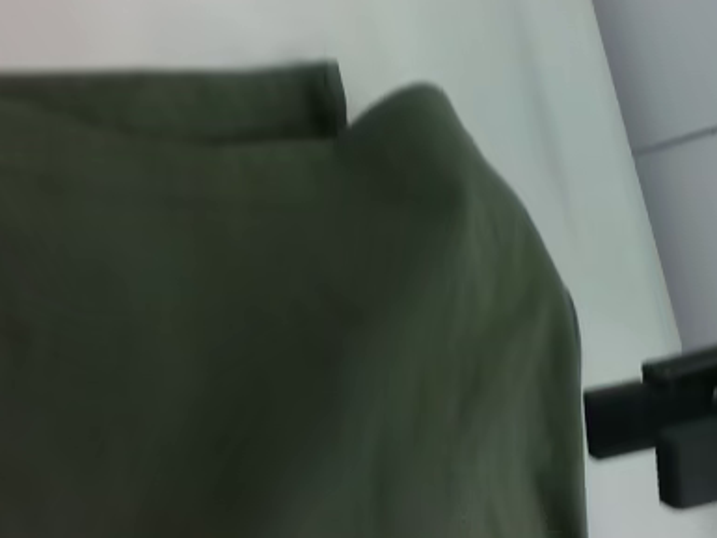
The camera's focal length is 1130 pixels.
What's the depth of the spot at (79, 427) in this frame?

roughly 24.3 centimetres

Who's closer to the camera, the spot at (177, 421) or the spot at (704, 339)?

the spot at (177, 421)

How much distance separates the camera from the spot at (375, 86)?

roughly 44.8 centimetres

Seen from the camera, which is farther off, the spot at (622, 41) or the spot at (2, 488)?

the spot at (622, 41)

